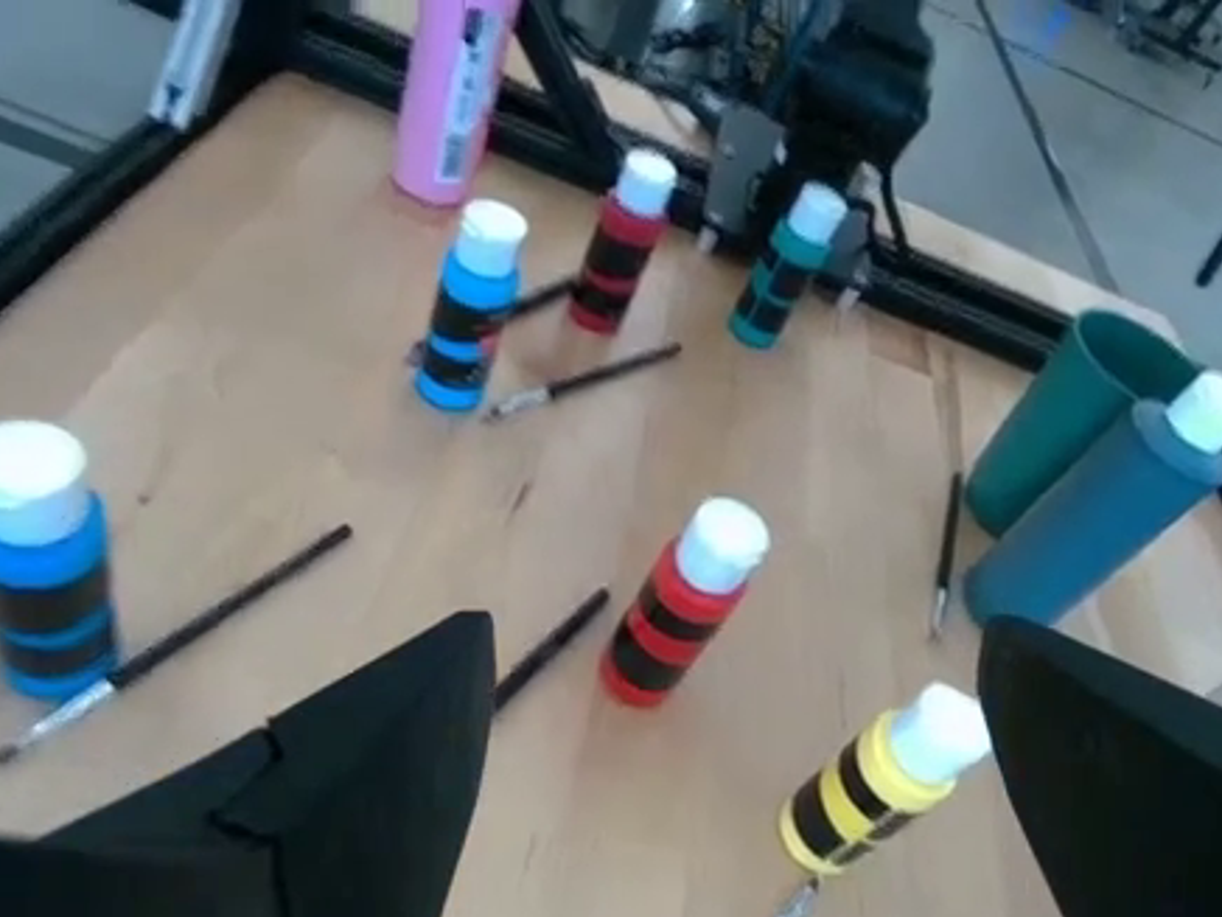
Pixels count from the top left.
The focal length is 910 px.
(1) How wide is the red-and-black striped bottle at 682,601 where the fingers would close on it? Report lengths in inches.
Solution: The red-and-black striped bottle at 682,601: about 1.2 inches.
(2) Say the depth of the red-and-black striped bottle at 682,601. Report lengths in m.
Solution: The depth is 0.324 meters.
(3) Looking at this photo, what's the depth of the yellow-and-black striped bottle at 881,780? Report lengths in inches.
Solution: It's about 12.0 inches away.
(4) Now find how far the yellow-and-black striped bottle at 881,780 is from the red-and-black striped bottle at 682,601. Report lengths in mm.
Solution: approx 90 millimeters
